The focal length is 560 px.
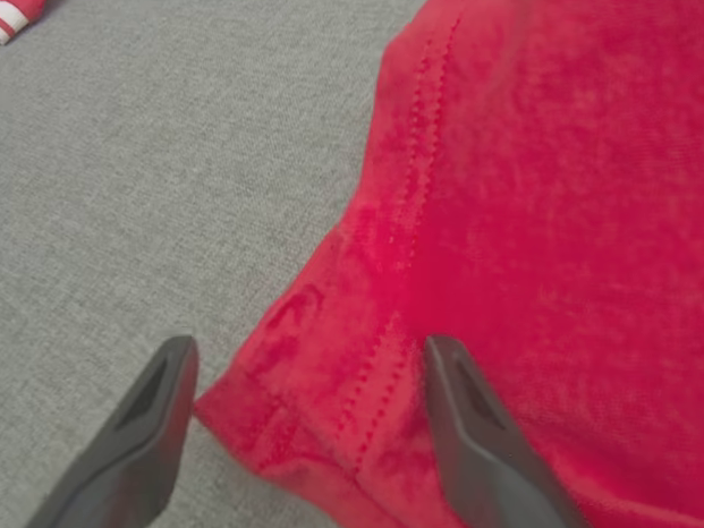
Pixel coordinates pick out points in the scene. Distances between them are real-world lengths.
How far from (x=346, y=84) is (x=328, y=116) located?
1.4 cm

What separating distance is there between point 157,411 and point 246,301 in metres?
0.043

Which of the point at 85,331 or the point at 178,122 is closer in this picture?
the point at 85,331

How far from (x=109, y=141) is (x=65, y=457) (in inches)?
4.05

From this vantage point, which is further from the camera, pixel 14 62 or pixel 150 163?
pixel 14 62

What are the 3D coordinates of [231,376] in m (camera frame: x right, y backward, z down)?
(-0.024, -0.109, 0.023)

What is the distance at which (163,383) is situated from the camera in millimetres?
87

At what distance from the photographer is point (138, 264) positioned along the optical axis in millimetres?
136

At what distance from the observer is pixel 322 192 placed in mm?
135

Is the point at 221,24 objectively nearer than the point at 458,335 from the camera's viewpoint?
No

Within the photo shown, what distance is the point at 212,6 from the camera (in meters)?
0.212

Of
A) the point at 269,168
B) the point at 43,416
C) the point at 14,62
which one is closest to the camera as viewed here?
the point at 43,416

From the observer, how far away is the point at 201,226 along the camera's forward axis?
0.454 feet

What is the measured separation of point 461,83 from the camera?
120 mm

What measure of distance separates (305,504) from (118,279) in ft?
0.248

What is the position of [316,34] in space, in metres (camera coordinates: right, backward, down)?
(-0.012, -0.180, -0.072)

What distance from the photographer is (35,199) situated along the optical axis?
16.4 cm

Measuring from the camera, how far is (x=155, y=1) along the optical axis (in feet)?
0.750

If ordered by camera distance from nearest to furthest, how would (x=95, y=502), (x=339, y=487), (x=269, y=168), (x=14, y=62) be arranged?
(x=95, y=502), (x=339, y=487), (x=269, y=168), (x=14, y=62)

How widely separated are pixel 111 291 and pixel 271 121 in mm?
64

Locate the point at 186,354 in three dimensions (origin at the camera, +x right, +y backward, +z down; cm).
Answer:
(-2.9, -9.4, 1.6)

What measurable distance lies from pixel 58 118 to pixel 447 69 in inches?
5.58

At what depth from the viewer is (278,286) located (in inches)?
4.76
